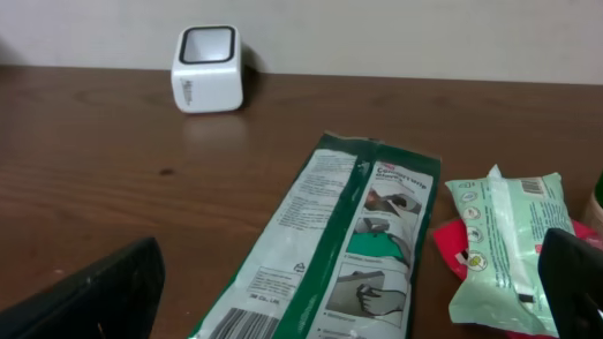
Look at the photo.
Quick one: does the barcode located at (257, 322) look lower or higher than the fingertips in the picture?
lower

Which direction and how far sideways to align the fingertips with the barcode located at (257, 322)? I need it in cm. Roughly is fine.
left: 6

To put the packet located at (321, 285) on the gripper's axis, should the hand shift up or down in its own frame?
down

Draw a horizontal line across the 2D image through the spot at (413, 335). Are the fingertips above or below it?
above

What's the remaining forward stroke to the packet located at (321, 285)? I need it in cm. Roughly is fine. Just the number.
12

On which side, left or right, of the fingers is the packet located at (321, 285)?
left

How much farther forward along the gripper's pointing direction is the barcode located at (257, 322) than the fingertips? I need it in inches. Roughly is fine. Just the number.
4

